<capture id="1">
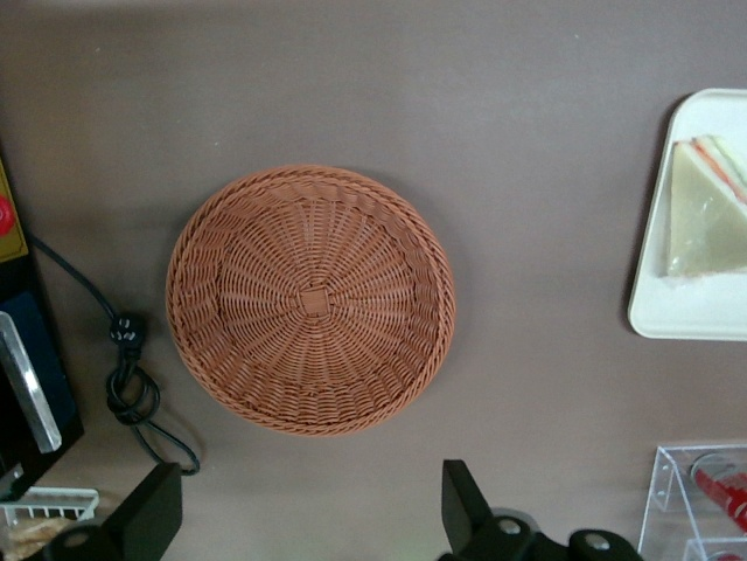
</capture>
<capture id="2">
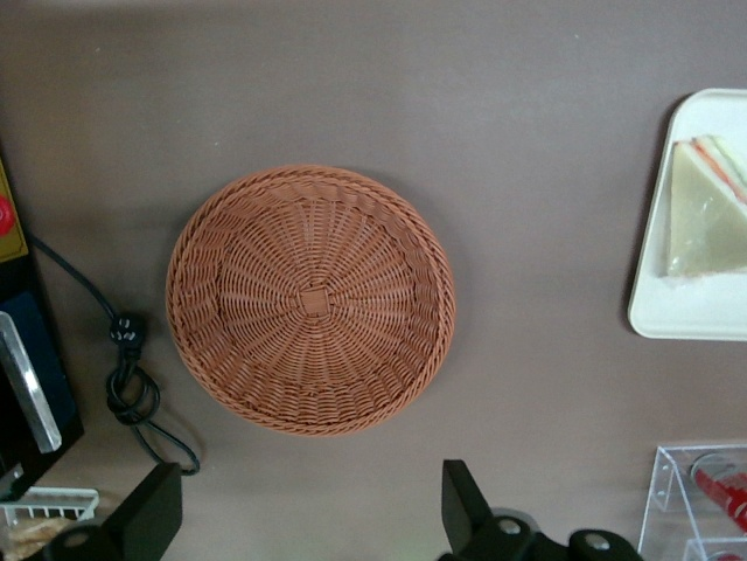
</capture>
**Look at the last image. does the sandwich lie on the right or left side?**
right

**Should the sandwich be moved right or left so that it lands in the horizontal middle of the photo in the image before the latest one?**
left

